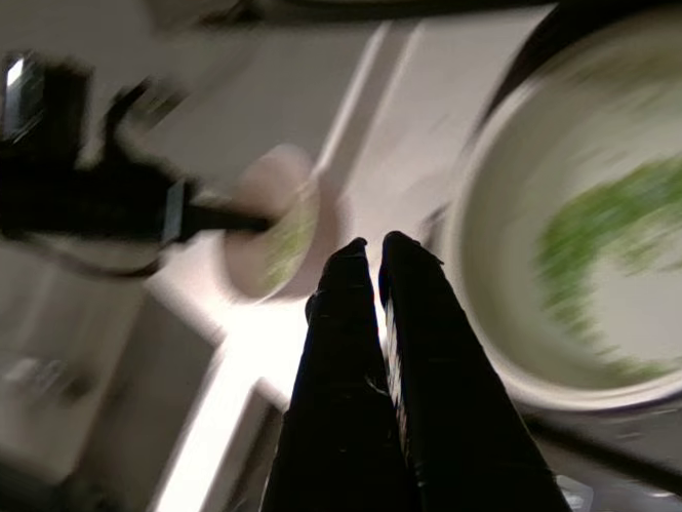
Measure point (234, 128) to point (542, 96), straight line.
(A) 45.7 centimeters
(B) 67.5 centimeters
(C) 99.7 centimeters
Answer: (A) 45.7 centimeters
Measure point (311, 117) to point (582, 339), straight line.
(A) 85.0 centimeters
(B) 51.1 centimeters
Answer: (B) 51.1 centimeters
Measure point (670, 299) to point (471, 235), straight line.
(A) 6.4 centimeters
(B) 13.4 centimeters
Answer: (B) 13.4 centimeters
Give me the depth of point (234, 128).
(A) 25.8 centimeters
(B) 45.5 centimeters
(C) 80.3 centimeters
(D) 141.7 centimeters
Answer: (C) 80.3 centimeters
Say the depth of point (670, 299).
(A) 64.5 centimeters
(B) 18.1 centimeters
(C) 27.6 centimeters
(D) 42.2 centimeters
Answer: (D) 42.2 centimeters
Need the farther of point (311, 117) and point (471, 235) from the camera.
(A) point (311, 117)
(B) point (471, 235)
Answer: (A) point (311, 117)
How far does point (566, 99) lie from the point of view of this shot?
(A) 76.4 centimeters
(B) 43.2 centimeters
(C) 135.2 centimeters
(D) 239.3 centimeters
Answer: (B) 43.2 centimeters
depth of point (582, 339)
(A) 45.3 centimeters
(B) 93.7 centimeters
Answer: (A) 45.3 centimeters
